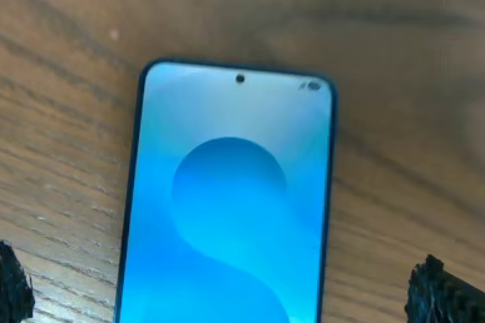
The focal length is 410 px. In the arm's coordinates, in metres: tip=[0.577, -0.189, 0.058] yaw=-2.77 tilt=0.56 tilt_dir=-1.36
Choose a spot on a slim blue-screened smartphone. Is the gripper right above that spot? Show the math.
Slim blue-screened smartphone: at (223, 258)
Going straight down, the gripper lands at: (200, 249)
Error right in the image: about 0.008 m
Error up in the image: about -0.003 m
Image right, in the arm's axes = (cos(yaw), sin(yaw)) = (cos(-2.77), sin(-2.77)) = (-0.932, -0.363)
Image up, in the arm's axes = (-sin(yaw), cos(yaw)) = (0.363, -0.932)
Move = error right * image right + error up * image up = 0.008 * (-0.932, -0.363) + (-0.003) * (0.363, -0.932) = (-0.009, 0.000) m
Goal = tip + move = (0.577, -0.189) + (-0.009, 0.000) = (0.568, -0.189) m
Distance to move = sqrt((-0.009)^2 + 0.000^2) = 0.009 m
Lined up (within 0.02 m)? 0.009 < 0.02, so yes
